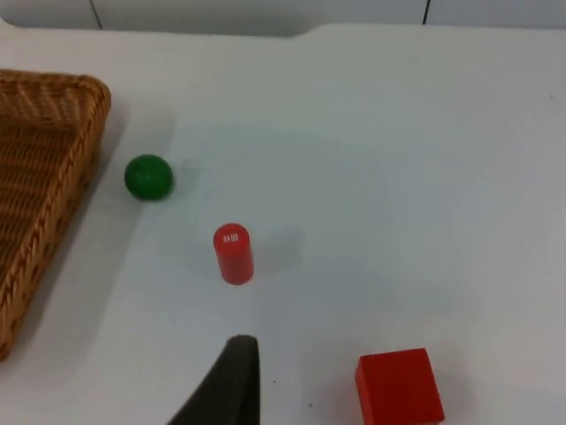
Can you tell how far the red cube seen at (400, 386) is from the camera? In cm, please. It's 37.2 cm away.
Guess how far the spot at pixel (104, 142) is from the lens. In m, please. Maybe 0.572 m.
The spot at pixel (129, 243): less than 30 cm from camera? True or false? False
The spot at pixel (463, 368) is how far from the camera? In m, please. About 0.428 m from the camera.
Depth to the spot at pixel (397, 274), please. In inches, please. 18.7 in, roughly.
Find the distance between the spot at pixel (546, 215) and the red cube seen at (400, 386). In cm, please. They're about 24.0 cm apart.
